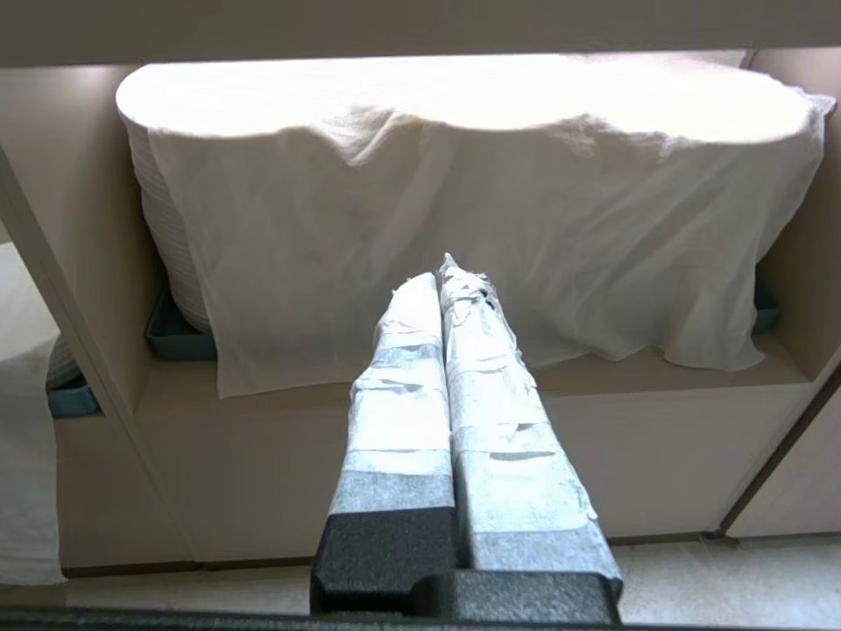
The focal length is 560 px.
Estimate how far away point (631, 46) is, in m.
0.389
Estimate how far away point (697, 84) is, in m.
0.611
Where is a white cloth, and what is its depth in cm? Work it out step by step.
Location: (461, 220)
Opposite edges: (153, 232), (794, 214)
Size in pixels = √((794 - 153)² + (232 - 214)²) = 641 px
Real size ≈ 71.7 cm
Distance = focal length × real size / size in pixels = 560 × 71.7 / 641 = 62.6 cm
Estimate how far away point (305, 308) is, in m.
0.646
